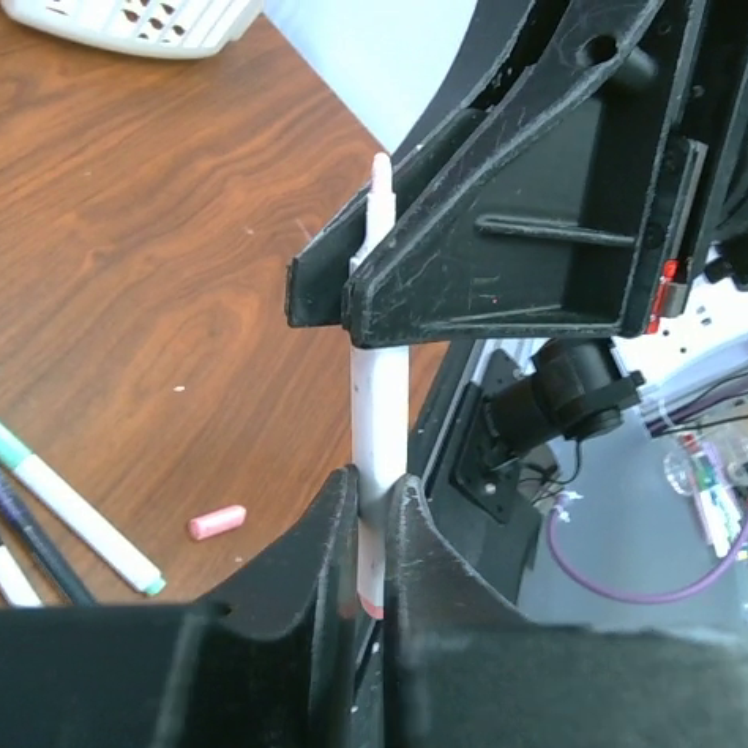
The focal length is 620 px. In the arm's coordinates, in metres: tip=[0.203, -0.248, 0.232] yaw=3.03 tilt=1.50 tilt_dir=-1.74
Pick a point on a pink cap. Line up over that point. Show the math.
Pink cap: at (226, 519)
Going straight down, the gripper lands at: (81, 654)
Offset right in the picture ~ 0.055 m
Offset up in the picture ~ 0.081 m
Picture right, in the arm's axes = (cos(yaw), sin(yaw)) = (cos(3.03), sin(3.03)) = (-0.994, 0.111)
Picture up, in the arm's axes = (-sin(yaw), cos(yaw)) = (-0.111, -0.994)
Move = offset right * picture right + offset up * picture up = 0.055 * (-0.994, 0.111) + 0.081 * (-0.111, -0.994) = (-0.064, -0.074) m
Goal = tip + move = (0.203, -0.248) + (-0.064, -0.074) = (0.139, -0.322) m
Length of the move = sqrt((-0.064)**2 + (-0.074)**2) = 0.098 m
Lined up before the move (within 0.02 m)? 0.098 >= 0.02, so no
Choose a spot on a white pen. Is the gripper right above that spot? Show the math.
White pen: at (49, 488)
Going straight down, the gripper lands at: (81, 654)
Offset right in the picture ~ -0.039 m
Offset up in the picture ~ 0.069 m
Picture right, in the arm's axes = (cos(yaw), sin(yaw)) = (cos(3.03), sin(3.03)) = (-0.994, 0.111)
Picture up, in the arm's axes = (-sin(yaw), cos(yaw)) = (-0.111, -0.994)
Move = offset right * picture right + offset up * picture up = -0.039 * (-0.994, 0.111) + 0.069 * (-0.111, -0.994) = (0.031, -0.073) m
Goal = tip + move = (0.203, -0.248) + (0.031, -0.073) = (0.234, -0.321) m
Length of the move = sqrt(0.031**2 + (-0.073)**2) = 0.079 m
Lined up (within 0.02 m)? 0.079 >= 0.02, so no
